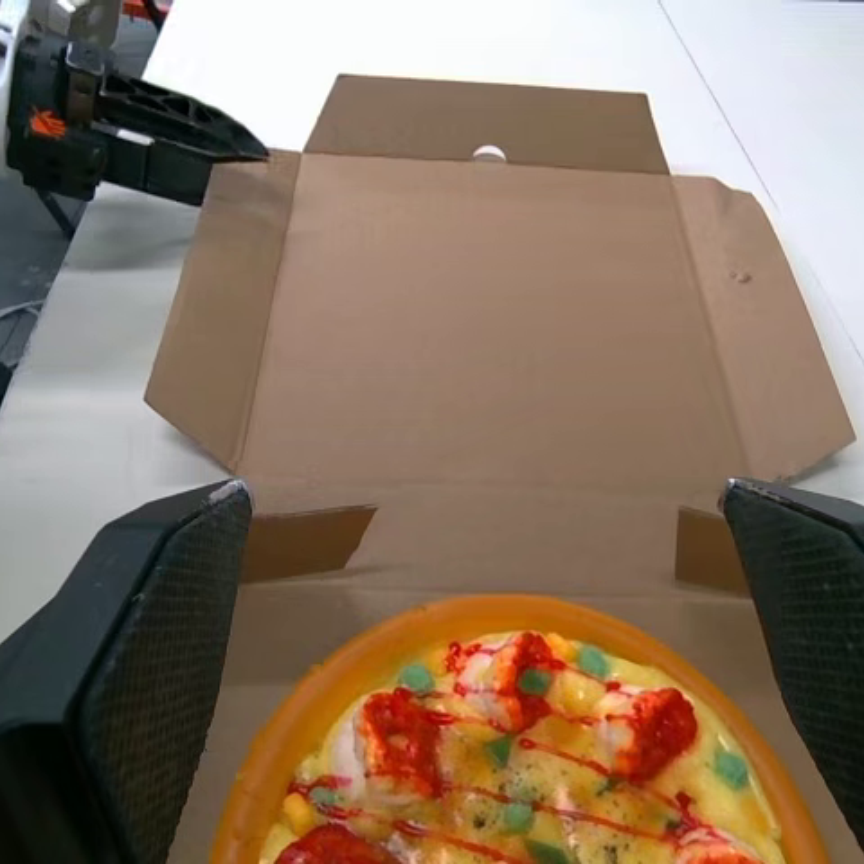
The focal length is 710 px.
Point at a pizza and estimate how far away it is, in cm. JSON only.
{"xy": [513, 747], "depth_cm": 20.7}
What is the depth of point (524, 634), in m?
0.225
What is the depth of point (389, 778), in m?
0.192
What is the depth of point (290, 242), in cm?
35.9
